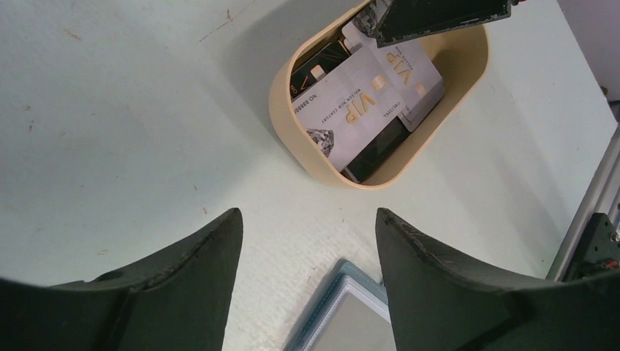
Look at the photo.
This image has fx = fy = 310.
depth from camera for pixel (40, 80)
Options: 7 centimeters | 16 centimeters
16 centimeters
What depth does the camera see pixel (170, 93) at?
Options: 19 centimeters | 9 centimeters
19 centimeters
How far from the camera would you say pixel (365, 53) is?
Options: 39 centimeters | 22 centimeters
22 centimeters
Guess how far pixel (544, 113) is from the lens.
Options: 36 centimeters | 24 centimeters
36 centimeters
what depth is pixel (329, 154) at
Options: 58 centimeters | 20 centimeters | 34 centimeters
20 centimeters
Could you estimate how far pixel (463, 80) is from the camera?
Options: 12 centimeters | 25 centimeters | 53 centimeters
25 centimeters
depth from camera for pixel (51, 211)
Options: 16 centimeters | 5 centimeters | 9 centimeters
16 centimeters
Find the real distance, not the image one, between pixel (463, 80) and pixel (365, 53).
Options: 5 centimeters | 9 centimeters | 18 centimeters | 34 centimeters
9 centimeters
